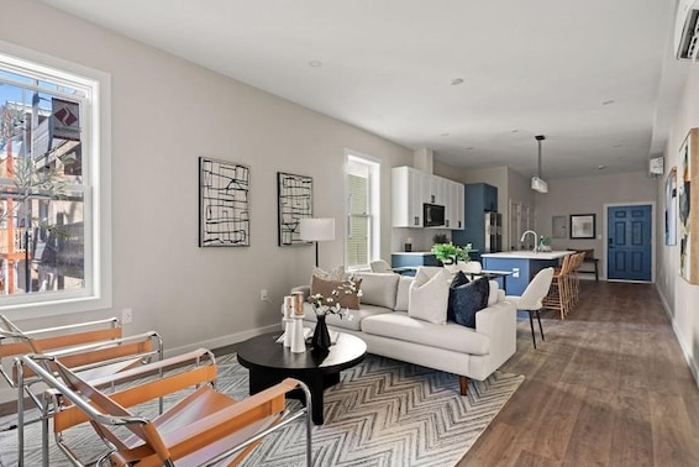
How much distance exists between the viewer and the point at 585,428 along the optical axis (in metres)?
2.48

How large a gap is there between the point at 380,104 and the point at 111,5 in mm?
3007

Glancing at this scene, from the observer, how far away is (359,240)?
6.18 metres

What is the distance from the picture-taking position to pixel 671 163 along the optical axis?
18.1ft

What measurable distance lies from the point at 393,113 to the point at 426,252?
2758 mm

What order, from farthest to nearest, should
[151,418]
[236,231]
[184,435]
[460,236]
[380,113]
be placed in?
[460,236], [380,113], [236,231], [151,418], [184,435]

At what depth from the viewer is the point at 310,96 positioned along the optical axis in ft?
15.5

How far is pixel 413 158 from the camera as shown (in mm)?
7457

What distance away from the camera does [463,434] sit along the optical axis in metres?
2.36

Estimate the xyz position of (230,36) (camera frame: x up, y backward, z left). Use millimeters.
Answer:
(1648, -3327, 1003)

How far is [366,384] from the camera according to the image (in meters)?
3.07

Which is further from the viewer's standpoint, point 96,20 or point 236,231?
point 236,231

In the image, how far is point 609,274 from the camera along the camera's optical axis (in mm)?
10676

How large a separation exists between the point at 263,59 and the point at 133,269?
225cm

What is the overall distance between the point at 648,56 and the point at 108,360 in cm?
500

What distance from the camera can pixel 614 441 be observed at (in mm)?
2321

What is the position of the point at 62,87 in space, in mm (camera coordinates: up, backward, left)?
(1144, -3040, 2248)

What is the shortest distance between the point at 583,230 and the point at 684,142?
26.2ft

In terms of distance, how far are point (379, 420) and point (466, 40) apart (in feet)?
9.97

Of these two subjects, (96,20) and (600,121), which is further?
(600,121)

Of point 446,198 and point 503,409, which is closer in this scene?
point 503,409

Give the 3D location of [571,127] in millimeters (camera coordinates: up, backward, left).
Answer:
(1569, -6121, -3291)

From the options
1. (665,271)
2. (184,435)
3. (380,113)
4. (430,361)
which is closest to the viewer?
(184,435)
